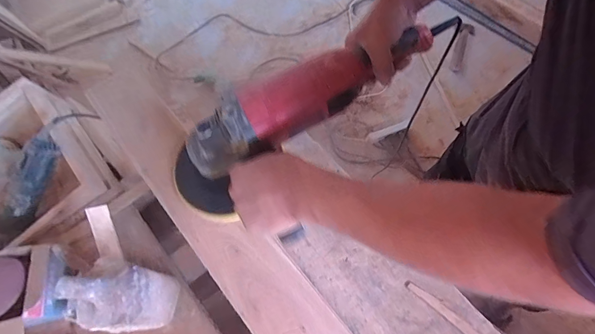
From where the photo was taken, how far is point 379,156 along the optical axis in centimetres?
151.8

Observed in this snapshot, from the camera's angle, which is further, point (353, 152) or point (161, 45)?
point (161, 45)

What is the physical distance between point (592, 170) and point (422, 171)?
1201mm

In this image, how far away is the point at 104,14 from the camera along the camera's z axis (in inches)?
76.15

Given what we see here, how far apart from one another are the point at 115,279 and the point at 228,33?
1674mm

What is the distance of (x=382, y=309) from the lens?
58.4 centimetres

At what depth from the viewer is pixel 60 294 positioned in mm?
433

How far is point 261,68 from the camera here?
1767 mm

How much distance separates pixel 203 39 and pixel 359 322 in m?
1.72

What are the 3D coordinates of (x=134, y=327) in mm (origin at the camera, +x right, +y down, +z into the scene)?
(-244, 244, 532)

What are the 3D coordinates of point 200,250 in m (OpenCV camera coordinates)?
(-0.139, 0.122, 0.504)

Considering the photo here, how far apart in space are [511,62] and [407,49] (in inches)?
59.52

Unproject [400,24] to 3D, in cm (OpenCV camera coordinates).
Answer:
(13.9, -19.1, 44.5)

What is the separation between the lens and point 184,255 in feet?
2.35

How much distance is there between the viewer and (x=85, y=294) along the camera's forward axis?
0.43 meters

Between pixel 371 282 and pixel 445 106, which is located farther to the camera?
pixel 445 106

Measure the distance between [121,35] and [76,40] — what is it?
0.21 metres

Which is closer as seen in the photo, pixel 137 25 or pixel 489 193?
pixel 489 193

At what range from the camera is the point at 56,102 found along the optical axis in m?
0.92

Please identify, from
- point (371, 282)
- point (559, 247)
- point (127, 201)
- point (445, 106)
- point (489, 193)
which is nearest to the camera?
point (559, 247)

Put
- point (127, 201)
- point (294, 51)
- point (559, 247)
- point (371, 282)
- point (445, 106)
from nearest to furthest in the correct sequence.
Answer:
point (559, 247)
point (371, 282)
point (127, 201)
point (445, 106)
point (294, 51)

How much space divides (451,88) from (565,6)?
154.4cm

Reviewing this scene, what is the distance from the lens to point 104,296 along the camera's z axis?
1.450 feet
